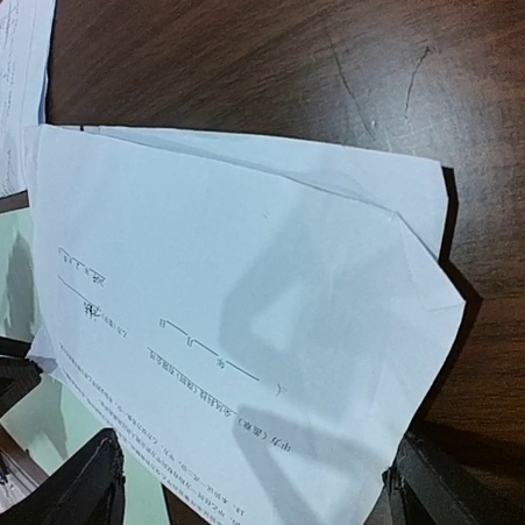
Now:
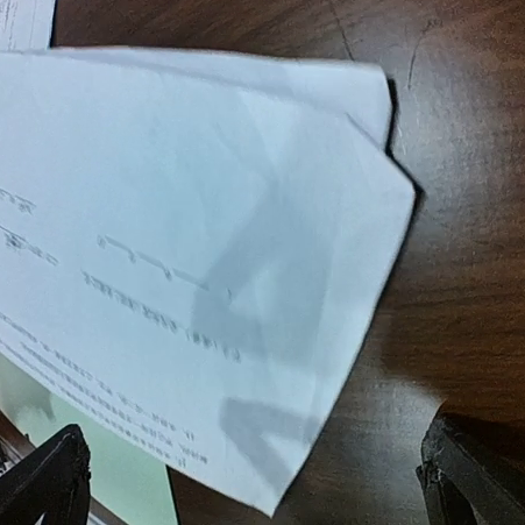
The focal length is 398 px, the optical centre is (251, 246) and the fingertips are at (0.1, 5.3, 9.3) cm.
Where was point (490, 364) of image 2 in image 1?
[484, 405]
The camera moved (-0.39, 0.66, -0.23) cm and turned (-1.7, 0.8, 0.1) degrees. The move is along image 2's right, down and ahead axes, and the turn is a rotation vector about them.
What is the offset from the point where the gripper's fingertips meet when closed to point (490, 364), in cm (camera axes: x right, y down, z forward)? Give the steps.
Match in image 1: (484, 405)
Lens distortion: too large to triangulate
Depth: about 8.5 cm
Right of the camera: about 6.0 cm
Down from the camera: about 3.0 cm
Offset = (right, down, depth) - fingertips = (6.0, 3.0, 8.5) - (0.1, 5.3, 9.3) = (5.9, -2.3, -0.8) cm
Is that point where the fingertips would close? no
